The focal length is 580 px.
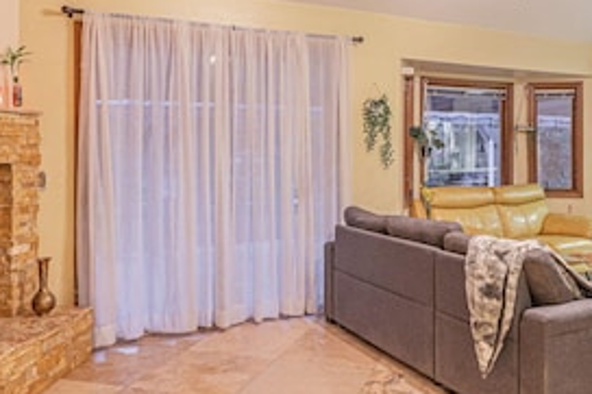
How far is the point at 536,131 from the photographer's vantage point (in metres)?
6.54

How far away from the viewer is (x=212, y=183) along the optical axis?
451 centimetres

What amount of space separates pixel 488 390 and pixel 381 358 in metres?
1.05

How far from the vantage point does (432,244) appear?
349 cm

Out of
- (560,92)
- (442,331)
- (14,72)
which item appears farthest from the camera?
(560,92)

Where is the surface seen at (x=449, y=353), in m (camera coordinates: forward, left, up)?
(3.25, -0.86, -0.85)

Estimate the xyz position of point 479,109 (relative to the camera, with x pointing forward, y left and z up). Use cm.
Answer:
(648, -214, 102)

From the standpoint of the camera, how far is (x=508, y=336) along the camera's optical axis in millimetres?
2783

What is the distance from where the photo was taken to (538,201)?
5.88 metres

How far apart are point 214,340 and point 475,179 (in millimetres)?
3621

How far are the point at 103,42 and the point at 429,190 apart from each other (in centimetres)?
312

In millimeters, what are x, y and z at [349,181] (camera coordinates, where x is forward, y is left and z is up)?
(4988, -480, 149)

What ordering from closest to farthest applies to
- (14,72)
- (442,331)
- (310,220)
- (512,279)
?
1. (512,279)
2. (442,331)
3. (14,72)
4. (310,220)

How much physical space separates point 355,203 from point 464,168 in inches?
74.6

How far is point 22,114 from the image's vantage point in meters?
3.80

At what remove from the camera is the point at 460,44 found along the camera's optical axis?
18.1 ft

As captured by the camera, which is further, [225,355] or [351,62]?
[351,62]

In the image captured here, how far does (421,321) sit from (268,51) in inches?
94.0

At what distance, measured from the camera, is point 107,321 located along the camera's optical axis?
4.27m

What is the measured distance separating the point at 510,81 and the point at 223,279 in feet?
13.3

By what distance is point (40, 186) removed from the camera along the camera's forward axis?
410cm

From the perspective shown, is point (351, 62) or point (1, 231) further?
point (351, 62)
